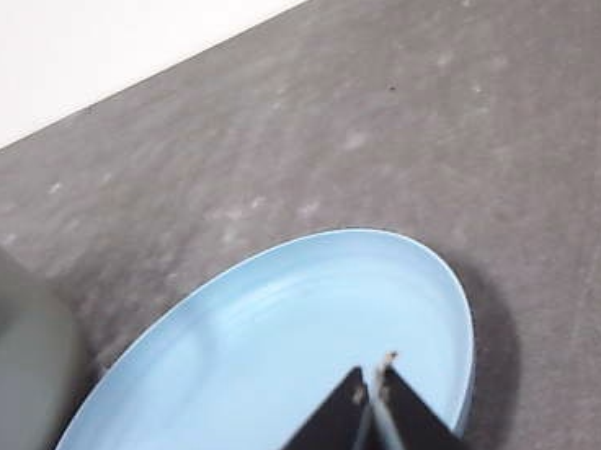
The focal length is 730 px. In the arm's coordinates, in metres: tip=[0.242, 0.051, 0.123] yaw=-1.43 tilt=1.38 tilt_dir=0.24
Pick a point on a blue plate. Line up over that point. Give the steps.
Blue plate: at (244, 393)
Where the gripper would land: below the image
Error right in the image ≈ -0.116 m
Error up in the image ≈ 0.147 m
Image right, in the arm's axes = (cos(yaw), sin(yaw)) = (cos(-1.43), sin(-1.43)) = (0.140, -0.990)
Image up, in the arm's axes = (-sin(yaw), cos(yaw)) = (0.990, 0.140)
Move = error right * image right + error up * image up = -0.116 * (0.140, -0.990) + 0.147 * (0.990, 0.140) = (0.129, 0.135) m
Target = tip + move = (0.242, 0.051) + (0.129, 0.135) = (0.371, 0.186) m
Distance to move = sqrt(0.129^2 + 0.135^2) = 0.187 m
Lined up already (within 0.02 m)? 0.187 >= 0.02, so no
